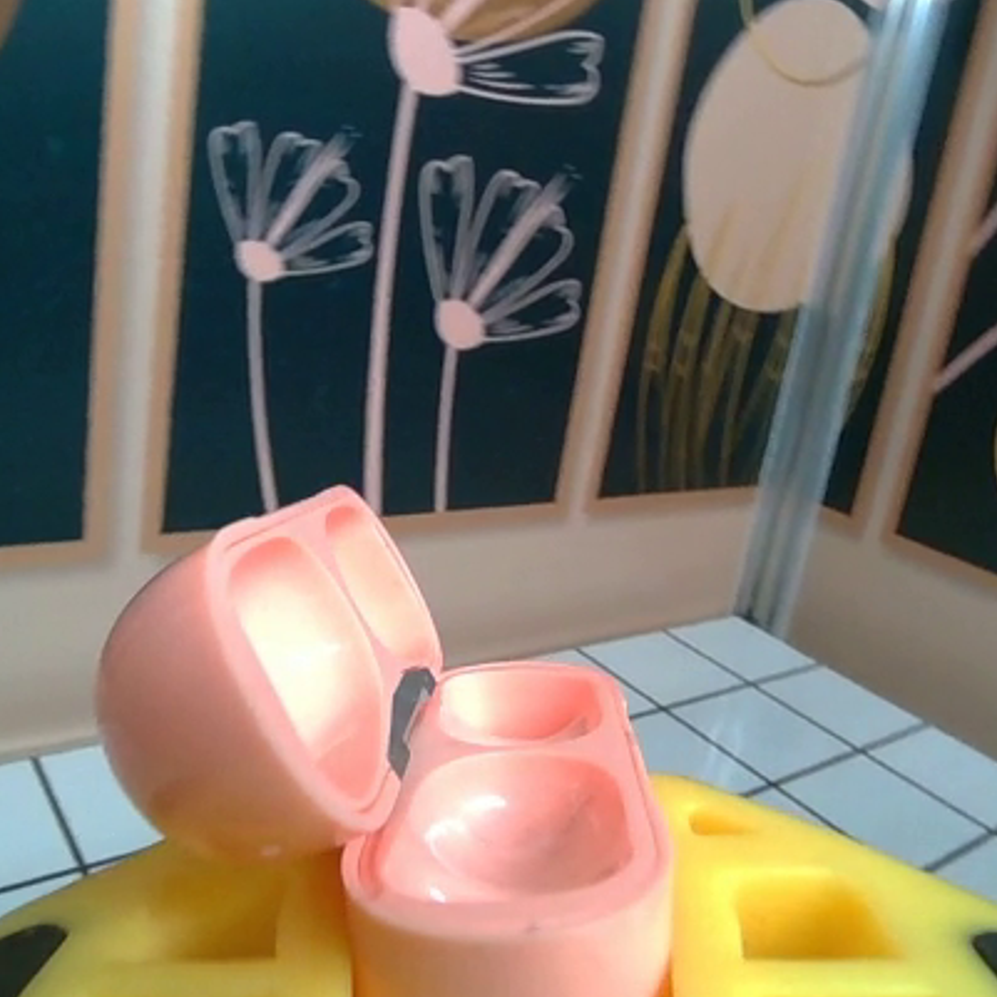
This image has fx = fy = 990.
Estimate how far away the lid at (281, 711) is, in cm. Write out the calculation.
True size: about 2.1 cm
Opposite edges: (206, 548), (342, 844)
Apparent size = sqrt((342 - 206)^2 + (844 - 548)^2) = 326 px
Depth = focal length * true size / apparent size = 990 * 2.1 / 326 = 6.4 cm
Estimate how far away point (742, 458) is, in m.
0.894
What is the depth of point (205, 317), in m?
0.556
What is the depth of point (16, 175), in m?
0.478
